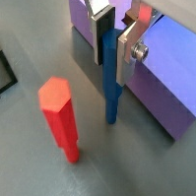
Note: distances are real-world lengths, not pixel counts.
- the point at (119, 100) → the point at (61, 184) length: 11.1 cm.
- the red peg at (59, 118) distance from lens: 10.5 cm.
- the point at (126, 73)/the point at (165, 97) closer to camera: The point at (126, 73).
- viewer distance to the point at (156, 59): 18.2 cm.
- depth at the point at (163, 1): 6.6 cm.
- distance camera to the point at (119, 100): 22.2 cm.
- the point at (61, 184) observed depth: 17.5 cm.
